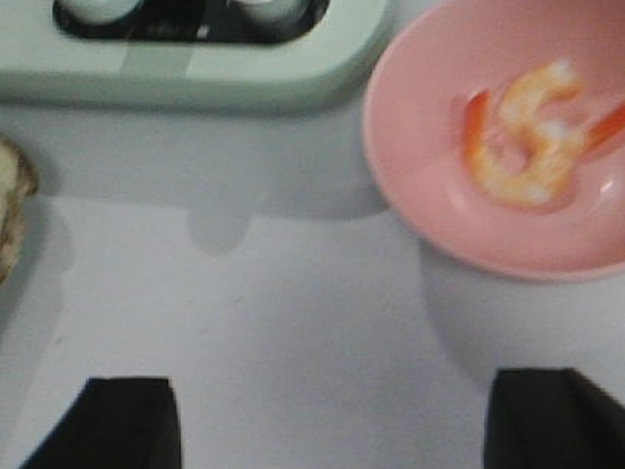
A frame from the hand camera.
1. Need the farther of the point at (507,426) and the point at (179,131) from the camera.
the point at (179,131)
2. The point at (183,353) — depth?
around 336 millimetres
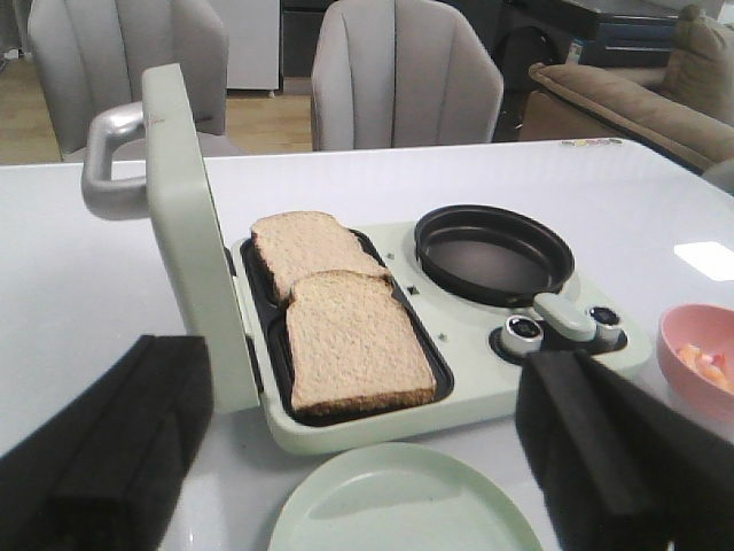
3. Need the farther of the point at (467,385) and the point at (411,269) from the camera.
the point at (411,269)
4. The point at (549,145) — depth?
around 1056 millimetres
